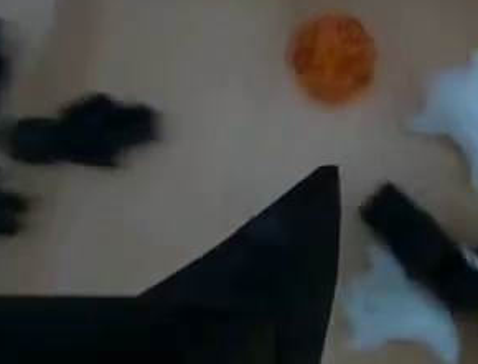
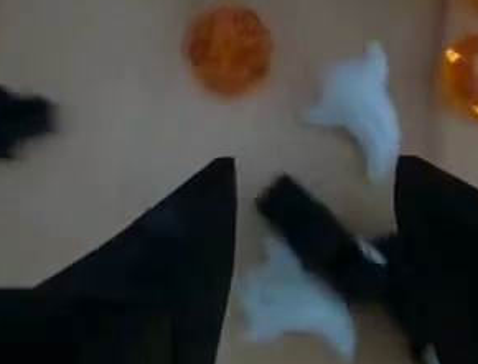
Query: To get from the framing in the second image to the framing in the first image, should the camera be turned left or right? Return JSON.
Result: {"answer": "left"}
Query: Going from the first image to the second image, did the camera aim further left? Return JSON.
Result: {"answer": "no"}
